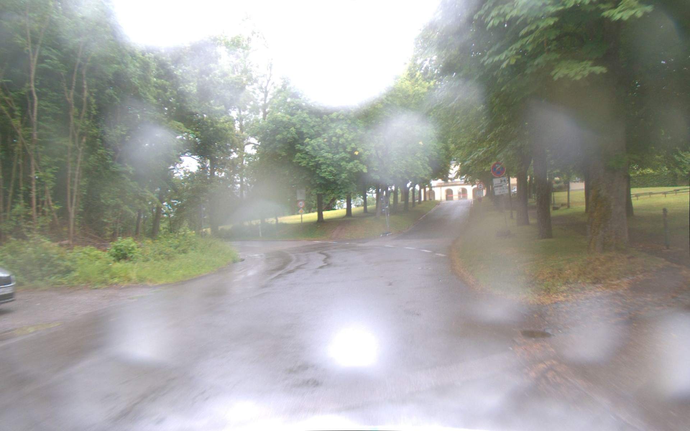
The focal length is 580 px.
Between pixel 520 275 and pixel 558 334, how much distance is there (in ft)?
15.8

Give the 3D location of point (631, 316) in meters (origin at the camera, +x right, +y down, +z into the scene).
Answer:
(3.91, 1.39, 8.08)

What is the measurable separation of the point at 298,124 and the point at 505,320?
1504 inches

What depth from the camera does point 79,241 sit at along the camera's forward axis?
22987 mm

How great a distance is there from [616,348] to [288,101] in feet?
140

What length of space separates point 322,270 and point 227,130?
57.5 ft

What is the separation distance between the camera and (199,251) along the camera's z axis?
27.9 meters

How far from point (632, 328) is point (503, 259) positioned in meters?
7.79

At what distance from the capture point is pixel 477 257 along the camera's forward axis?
1797cm

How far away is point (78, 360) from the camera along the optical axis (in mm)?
7020

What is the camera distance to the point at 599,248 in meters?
11.3

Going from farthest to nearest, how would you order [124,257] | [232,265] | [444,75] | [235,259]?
[235,259]
[232,265]
[124,257]
[444,75]

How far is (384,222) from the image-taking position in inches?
1902

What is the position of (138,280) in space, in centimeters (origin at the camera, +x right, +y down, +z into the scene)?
(-624, 192, 1707)

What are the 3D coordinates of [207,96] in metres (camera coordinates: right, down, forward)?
(-8.76, -6.74, 35.49)

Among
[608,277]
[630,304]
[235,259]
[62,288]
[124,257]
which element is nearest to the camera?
[630,304]

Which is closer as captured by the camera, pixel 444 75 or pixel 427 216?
pixel 444 75

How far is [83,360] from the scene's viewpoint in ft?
23.0

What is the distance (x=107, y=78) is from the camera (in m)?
29.6

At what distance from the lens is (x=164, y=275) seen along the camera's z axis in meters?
18.2

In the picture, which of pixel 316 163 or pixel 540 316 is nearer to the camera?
pixel 540 316

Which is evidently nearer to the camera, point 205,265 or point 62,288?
point 62,288

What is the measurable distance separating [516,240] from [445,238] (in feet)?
50.0
